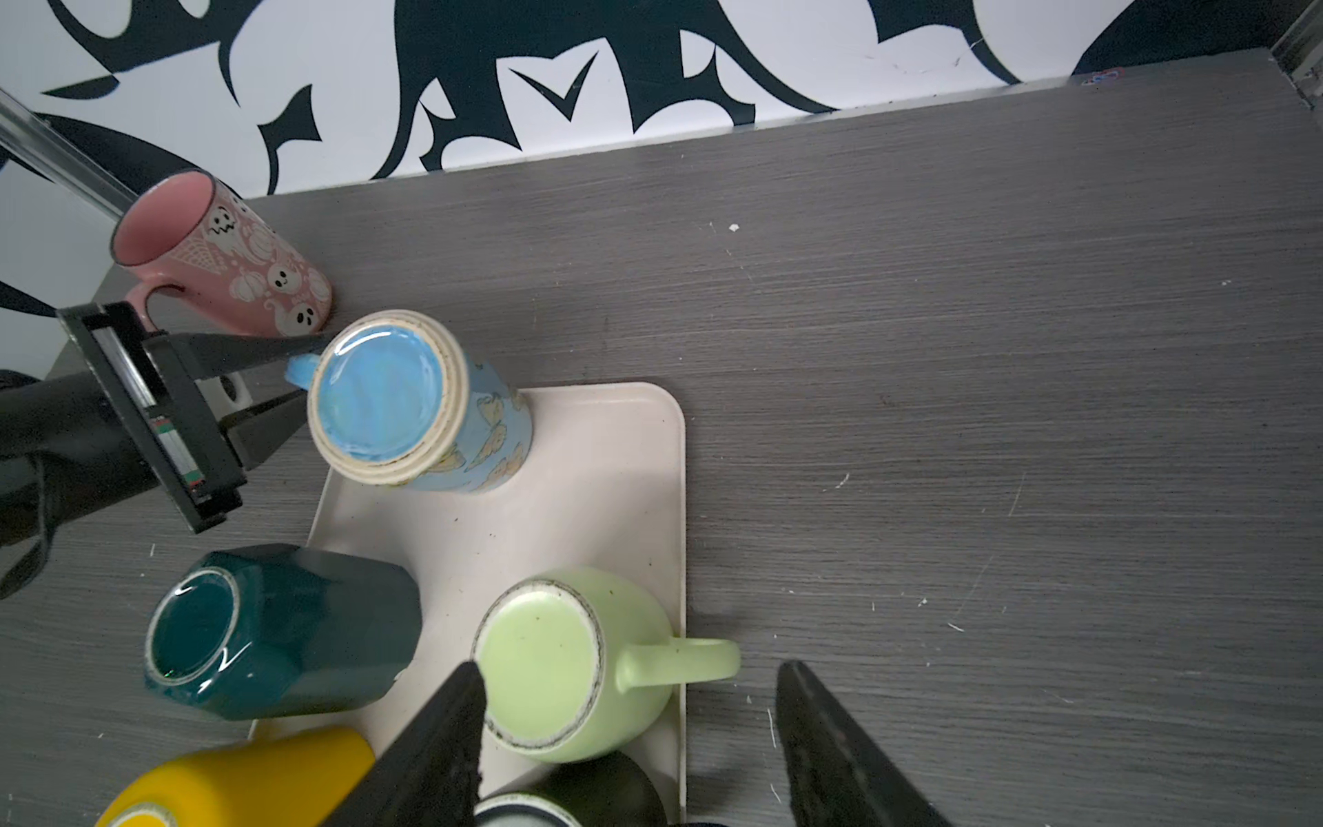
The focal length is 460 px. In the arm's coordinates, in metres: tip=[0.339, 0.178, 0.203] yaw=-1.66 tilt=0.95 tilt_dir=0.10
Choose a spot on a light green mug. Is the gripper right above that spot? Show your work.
Light green mug: at (581, 656)
Spot straight below the gripper: (697, 671)
Offset right in the picture: about -0.041 m
Offset up in the picture: about 0.005 m
Picture right, in the arm's axes = (cos(yaw), sin(yaw)) = (cos(-1.66), sin(-1.66)) = (-0.089, -0.996)
Picture up, in the arm's axes = (-sin(yaw), cos(yaw)) = (0.996, -0.089)
Move = offset right * picture right + offset up * picture up = -0.041 * (-0.089, -0.996) + 0.005 * (0.996, -0.089) = (0.009, 0.040) m
New position = tip + move = (0.339, 0.178) + (0.009, 0.040) = (0.348, 0.218) m
Distance to move = sqrt(0.009^2 + 0.040^2) = 0.041 m
Lined up (within 0.02 m)? 0.041 >= 0.02, so no
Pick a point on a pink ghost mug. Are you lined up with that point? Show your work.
Pink ghost mug: at (190, 239)
Spot straight below the gripper: (697, 671)
Offset right in the picture: about -0.330 m
Offset up in the picture: about 0.258 m
Picture right, in the arm's axes = (cos(yaw), sin(yaw)) = (cos(-1.66), sin(-1.66)) = (-0.089, -0.996)
Picture up, in the arm's axes = (-sin(yaw), cos(yaw)) = (0.996, -0.089)
Move = offset right * picture right + offset up * picture up = -0.330 * (-0.089, -0.996) + 0.258 * (0.996, -0.089) = (0.286, 0.306) m
New position = tip + move = (0.339, 0.178) + (0.286, 0.306) = (0.625, 0.484) m
Distance to move = sqrt(0.286^2 + 0.306^2) = 0.419 m
Lined up (within 0.02 m)? 0.419 >= 0.02, so no
